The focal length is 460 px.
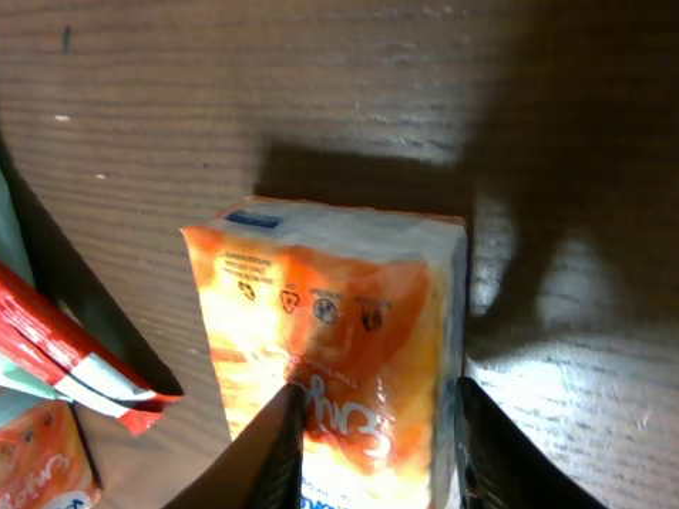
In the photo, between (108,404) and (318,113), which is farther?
(108,404)

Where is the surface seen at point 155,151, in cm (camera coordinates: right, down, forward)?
(-4.6, -2.6, 11.9)

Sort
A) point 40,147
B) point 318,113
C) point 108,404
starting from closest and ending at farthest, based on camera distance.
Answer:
point 318,113
point 40,147
point 108,404

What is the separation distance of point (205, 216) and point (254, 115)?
3.3 cm

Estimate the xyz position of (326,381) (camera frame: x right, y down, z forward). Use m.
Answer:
(-0.002, 0.023, 0.085)

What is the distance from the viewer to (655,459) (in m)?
0.093

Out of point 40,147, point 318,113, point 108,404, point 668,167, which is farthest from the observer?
point 108,404

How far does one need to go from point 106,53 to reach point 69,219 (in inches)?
2.33

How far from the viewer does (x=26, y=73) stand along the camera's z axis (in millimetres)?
128

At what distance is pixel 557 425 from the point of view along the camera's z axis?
10.0 centimetres

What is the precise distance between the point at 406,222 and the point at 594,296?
0.038 meters

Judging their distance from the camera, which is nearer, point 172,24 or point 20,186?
point 172,24

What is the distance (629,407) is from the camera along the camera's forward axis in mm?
90

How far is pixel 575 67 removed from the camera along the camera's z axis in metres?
0.070

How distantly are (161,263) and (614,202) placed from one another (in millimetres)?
117

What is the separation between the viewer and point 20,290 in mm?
146

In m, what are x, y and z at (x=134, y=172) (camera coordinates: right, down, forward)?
(-0.054, -0.022, 0.126)

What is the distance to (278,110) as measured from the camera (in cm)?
9.8

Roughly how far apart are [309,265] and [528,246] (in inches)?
1.64

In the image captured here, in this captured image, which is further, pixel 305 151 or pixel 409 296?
pixel 305 151

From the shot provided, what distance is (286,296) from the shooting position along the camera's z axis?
8.3 centimetres

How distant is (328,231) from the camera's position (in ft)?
0.285

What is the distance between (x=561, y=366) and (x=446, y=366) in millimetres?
28
